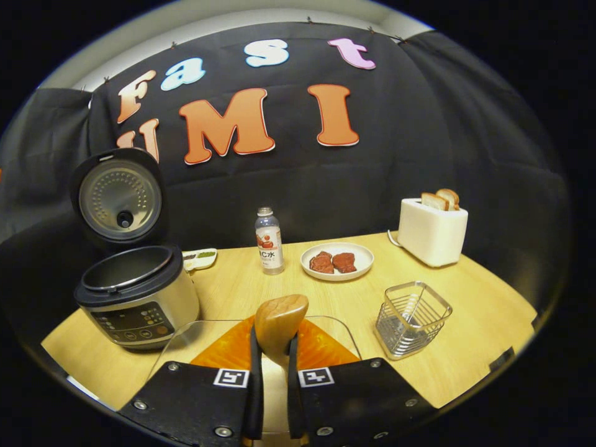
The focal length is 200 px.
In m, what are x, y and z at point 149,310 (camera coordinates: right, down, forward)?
(-0.203, 0.139, 0.195)

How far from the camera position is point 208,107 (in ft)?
1.811

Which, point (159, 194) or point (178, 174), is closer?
point (159, 194)

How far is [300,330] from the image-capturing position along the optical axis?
4.51 inches

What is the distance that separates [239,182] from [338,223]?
0.380m

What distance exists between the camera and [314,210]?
67.9 cm

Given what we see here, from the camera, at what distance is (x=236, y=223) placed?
0.680m

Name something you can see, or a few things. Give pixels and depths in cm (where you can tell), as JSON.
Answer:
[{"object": "wooden spoon", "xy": [279, 320], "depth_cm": 9.7}, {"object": "wooden table", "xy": [469, 310]}, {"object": "rice cooker", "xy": [136, 296], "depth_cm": 17.9}, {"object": "wire chopstick holder", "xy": [411, 318]}]

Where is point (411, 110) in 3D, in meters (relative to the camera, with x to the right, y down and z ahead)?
(0.479, -0.510, 0.581)

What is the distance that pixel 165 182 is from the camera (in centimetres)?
62.0

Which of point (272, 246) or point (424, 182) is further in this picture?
point (424, 182)

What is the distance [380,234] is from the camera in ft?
2.133

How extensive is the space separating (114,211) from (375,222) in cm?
77.8

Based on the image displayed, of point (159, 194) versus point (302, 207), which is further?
point (302, 207)

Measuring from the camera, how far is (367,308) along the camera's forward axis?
0.306 metres

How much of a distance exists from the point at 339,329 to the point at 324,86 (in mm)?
796

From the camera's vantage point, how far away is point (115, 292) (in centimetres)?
16.8

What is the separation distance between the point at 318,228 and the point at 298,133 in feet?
1.229
